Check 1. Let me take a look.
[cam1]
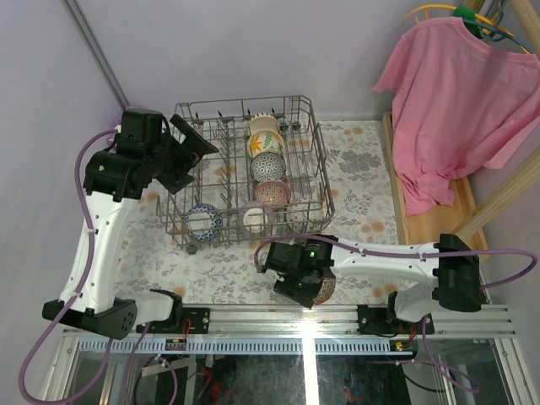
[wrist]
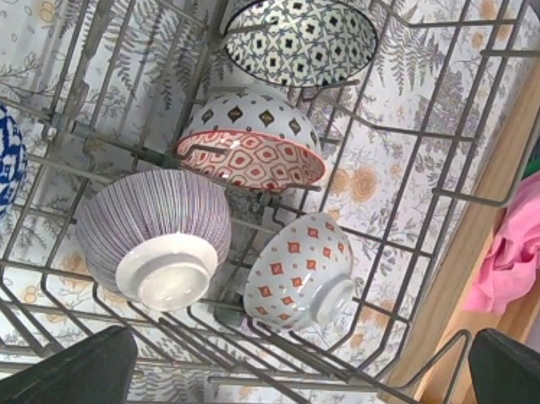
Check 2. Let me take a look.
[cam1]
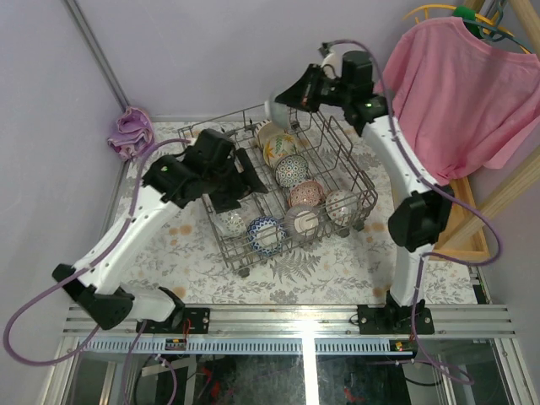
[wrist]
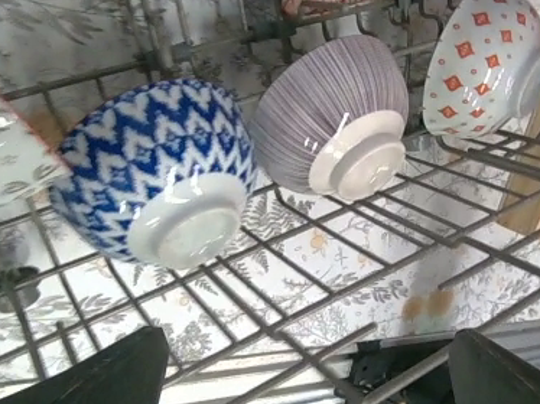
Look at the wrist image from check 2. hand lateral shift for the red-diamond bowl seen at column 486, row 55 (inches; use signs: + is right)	4.6
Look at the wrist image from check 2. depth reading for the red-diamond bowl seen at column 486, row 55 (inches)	14.7
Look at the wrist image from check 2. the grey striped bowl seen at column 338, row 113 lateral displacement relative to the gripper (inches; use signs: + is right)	0.7
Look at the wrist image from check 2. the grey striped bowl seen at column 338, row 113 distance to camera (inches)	12.5
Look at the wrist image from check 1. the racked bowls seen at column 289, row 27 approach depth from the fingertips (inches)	13.2
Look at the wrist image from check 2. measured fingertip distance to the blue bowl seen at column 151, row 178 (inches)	5.9
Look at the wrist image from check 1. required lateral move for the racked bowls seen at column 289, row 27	left
